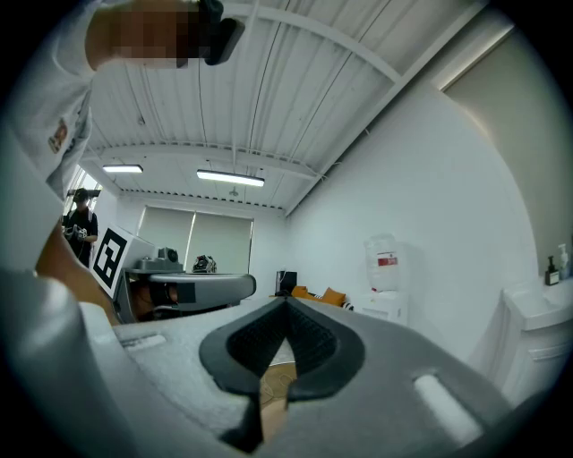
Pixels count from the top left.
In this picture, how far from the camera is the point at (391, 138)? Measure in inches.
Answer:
44.4in
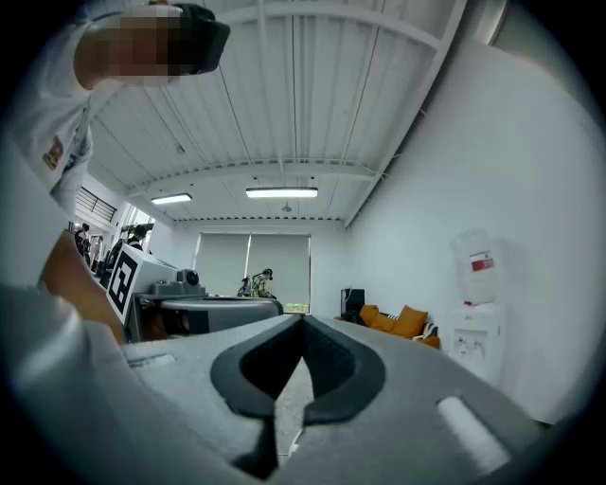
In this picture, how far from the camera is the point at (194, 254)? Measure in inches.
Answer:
147.0in
